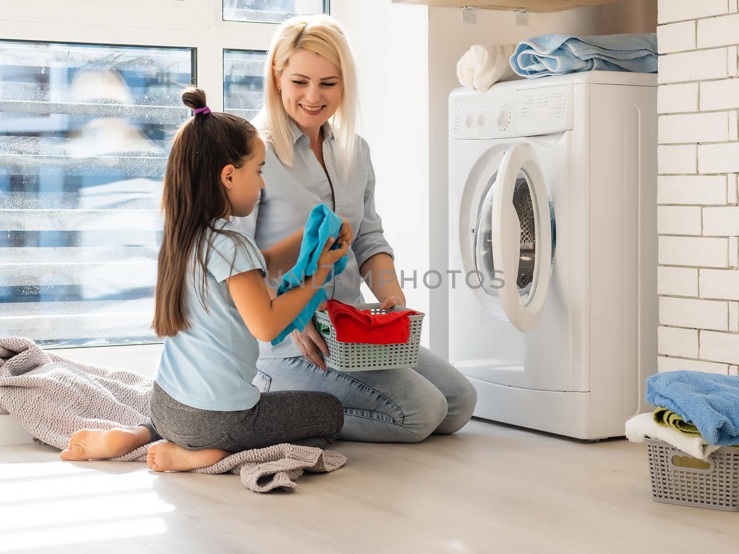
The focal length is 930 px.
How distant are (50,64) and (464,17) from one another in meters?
1.36

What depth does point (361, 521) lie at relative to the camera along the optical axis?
182 centimetres

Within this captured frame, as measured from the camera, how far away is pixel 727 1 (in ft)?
7.46

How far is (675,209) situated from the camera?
243 cm

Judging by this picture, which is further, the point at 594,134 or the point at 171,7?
the point at 171,7

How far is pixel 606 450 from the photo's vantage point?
2438 mm

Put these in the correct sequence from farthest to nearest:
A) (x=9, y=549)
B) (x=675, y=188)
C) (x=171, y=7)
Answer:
(x=171, y=7) → (x=675, y=188) → (x=9, y=549)

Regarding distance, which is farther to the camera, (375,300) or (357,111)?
(375,300)

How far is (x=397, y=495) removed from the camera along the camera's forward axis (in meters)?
2.01

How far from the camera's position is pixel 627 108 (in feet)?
8.26

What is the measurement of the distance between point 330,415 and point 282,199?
0.57 meters

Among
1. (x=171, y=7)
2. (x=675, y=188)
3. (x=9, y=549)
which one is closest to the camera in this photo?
(x=9, y=549)

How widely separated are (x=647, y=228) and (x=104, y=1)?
1881 millimetres

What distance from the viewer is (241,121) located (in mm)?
2147

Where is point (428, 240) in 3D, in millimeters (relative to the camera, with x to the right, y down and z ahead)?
(188, -116, 2986)

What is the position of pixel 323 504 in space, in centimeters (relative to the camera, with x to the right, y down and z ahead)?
(-10, 47, 193)

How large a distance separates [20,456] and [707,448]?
1.67 metres

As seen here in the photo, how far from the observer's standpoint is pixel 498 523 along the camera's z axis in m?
1.81

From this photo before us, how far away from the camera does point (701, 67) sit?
2.34 meters

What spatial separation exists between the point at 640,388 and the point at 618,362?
0.37 feet

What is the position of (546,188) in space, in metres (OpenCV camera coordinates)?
(0.49, -0.24, 2.56)

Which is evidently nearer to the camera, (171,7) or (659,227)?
(659,227)

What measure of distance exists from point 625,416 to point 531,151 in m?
0.78
